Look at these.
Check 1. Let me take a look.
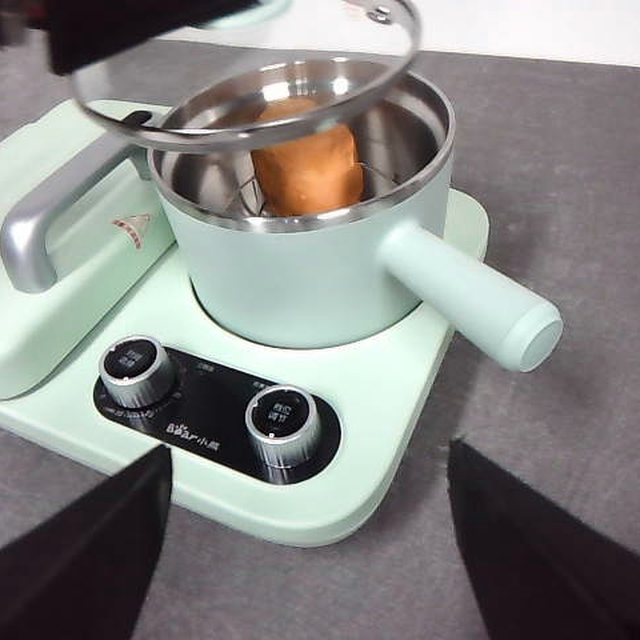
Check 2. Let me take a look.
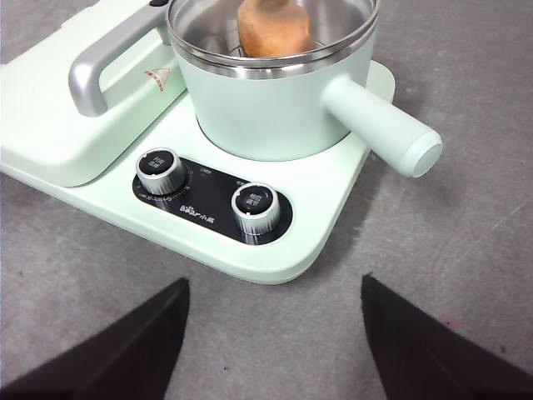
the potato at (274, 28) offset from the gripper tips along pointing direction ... 7.9 in
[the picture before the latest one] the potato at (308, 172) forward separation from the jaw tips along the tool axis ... 7.9 in
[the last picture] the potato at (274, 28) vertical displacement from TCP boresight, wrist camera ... up by 3.5 in
